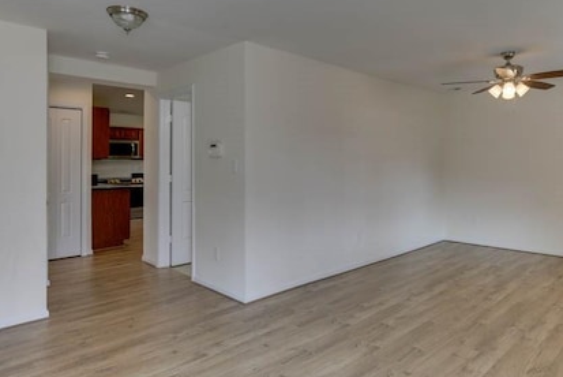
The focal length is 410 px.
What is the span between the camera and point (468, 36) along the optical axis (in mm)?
3364

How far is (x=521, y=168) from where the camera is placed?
18.5 feet

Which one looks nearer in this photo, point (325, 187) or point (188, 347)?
point (188, 347)

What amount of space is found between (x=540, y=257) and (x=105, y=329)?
5307 millimetres

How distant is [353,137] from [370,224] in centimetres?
118

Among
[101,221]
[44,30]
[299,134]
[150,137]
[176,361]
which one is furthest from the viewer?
[101,221]

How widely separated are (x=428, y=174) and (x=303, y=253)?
2.86 metres

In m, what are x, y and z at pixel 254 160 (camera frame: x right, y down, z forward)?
(-0.25, -0.28, 3.93)

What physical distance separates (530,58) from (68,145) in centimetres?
594

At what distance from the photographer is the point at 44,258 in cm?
374

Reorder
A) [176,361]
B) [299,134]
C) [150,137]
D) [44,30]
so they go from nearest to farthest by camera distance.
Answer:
[176,361], [44,30], [299,134], [150,137]

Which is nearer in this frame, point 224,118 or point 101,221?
point 224,118

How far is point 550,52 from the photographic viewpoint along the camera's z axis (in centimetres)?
382

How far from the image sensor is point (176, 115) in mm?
5358

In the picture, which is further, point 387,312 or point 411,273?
point 411,273

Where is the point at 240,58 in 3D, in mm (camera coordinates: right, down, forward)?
(-377, -1243, 3829)

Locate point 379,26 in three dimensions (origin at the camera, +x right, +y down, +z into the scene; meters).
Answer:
(0.82, -1.34, 3.20)

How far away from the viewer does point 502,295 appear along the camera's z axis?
13.0 ft

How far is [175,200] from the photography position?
5436 mm

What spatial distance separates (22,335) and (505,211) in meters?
5.94

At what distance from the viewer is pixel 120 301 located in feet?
13.7

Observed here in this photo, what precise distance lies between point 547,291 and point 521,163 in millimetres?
2277

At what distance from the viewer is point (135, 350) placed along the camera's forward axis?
3.12 m
